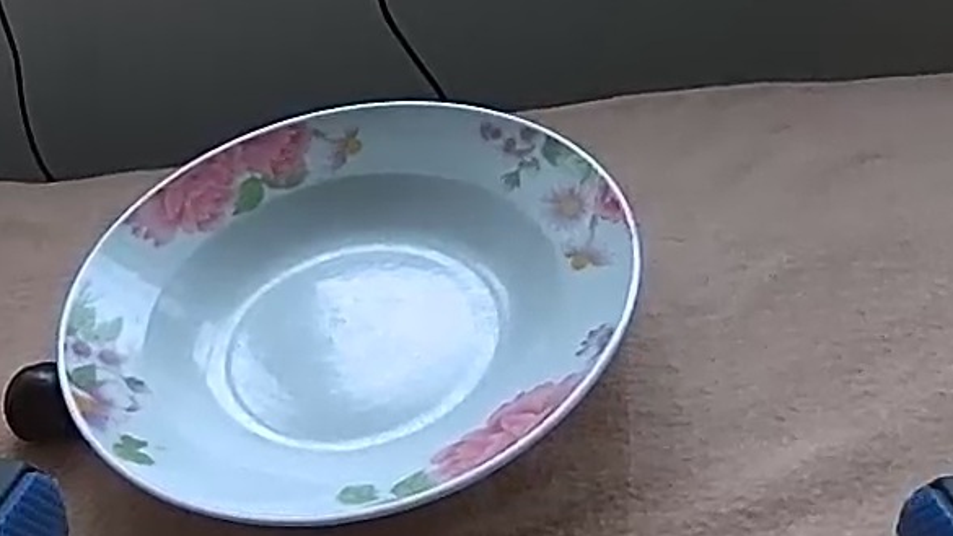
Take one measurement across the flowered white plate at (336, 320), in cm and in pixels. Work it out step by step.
Actual span ≈ 17.4 cm
Edges: (70, 395), (632, 230)
Span in pixels = √((632 − 70)² + (395 − 230)²) = 586 px
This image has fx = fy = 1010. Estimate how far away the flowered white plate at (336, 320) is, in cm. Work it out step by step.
Distance from the camera = focal length × actual span / span in pixels = 1010 × 17.4 / 586 = 30.0 cm
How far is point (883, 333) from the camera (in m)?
0.290
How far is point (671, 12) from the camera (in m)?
0.534
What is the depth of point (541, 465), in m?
0.270
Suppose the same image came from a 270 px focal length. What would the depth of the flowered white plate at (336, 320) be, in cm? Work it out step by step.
Distance from the camera = focal length × actual span / span in pixels = 270 × 17.4 / 586 = 8.0 cm
